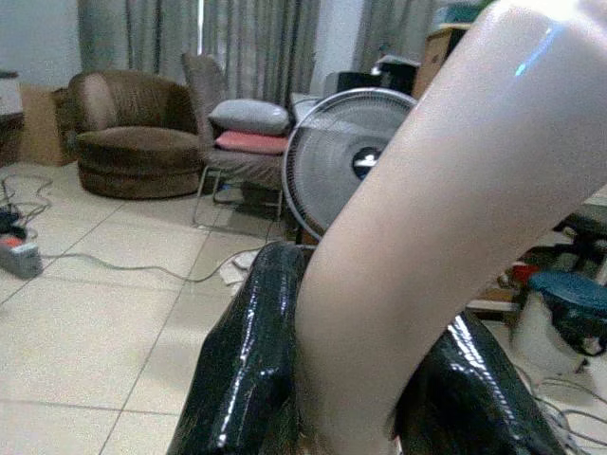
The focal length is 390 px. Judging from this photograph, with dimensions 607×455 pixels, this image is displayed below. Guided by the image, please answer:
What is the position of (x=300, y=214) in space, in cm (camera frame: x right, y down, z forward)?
(-0.8, -2.2, 98.4)

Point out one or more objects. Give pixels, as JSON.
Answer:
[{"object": "brown armchair", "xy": [122, 132]}, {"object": "pale dustpan handle", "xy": [418, 256]}]

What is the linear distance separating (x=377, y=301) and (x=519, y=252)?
2.7 cm

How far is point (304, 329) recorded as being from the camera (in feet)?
0.206

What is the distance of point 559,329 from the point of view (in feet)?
3.653

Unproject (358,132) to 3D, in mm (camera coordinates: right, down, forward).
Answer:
(137, -229, 966)

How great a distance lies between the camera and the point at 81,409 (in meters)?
0.899

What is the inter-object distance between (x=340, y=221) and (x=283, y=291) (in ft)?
0.051

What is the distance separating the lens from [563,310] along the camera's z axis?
1105 mm

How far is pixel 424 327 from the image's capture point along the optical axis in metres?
0.058

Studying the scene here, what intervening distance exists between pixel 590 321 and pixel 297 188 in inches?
35.91

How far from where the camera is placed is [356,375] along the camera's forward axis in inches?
2.42

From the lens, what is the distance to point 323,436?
0.071 metres

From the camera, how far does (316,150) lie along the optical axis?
969 millimetres

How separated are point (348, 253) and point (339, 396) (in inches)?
0.97
